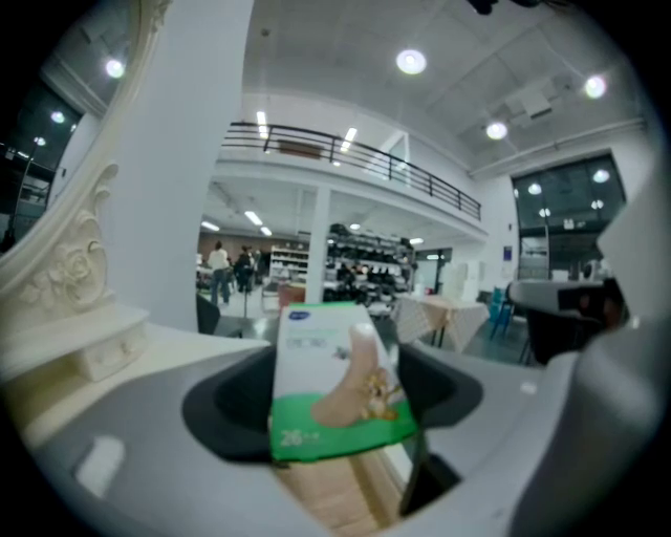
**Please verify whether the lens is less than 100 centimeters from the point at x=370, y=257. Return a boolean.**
False

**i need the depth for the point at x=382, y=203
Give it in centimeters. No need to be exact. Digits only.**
294

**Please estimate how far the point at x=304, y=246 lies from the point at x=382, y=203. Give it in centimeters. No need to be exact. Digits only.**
359

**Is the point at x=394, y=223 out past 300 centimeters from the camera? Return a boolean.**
True

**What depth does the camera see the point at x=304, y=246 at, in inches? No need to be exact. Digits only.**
229

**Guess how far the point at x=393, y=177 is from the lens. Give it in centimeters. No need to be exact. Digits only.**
304

